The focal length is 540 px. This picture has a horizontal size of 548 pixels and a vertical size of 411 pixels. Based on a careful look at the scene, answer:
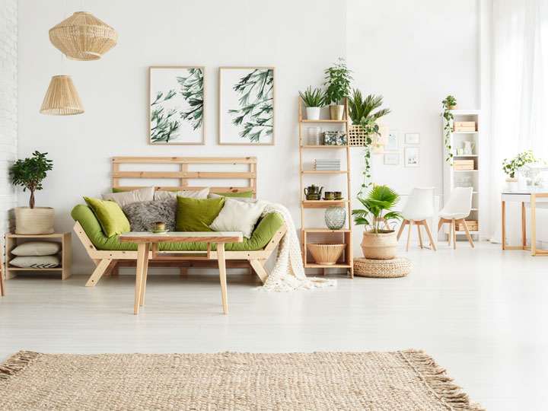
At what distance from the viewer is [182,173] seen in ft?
18.0

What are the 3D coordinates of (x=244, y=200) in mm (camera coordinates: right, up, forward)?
(-283, 48, 5172)

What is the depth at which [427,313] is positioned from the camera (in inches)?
144

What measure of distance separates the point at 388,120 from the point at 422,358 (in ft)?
22.2

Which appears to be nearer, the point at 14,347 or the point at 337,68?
the point at 14,347

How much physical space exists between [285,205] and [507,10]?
17.8ft

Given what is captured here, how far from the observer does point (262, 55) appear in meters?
5.52

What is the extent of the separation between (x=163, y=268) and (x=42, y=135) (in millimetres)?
1831

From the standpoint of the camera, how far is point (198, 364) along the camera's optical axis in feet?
8.13

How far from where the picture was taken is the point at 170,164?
5.50 metres

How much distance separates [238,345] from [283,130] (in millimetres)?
3107

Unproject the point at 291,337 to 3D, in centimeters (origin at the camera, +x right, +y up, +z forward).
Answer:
(10, -74, 302)

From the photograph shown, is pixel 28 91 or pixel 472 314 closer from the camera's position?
pixel 472 314

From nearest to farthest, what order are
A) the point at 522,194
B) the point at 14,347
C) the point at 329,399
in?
the point at 329,399
the point at 14,347
the point at 522,194

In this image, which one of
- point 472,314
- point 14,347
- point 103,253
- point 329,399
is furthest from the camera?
point 103,253

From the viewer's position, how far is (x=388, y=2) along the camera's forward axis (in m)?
8.84

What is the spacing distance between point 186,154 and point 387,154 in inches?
174

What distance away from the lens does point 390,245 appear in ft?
17.6

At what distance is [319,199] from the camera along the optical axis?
5.40m

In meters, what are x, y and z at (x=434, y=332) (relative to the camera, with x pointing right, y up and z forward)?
(0.94, -0.74, 3.14)

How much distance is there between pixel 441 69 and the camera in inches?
349

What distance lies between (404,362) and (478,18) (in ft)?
26.0

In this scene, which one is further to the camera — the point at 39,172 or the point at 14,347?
the point at 39,172
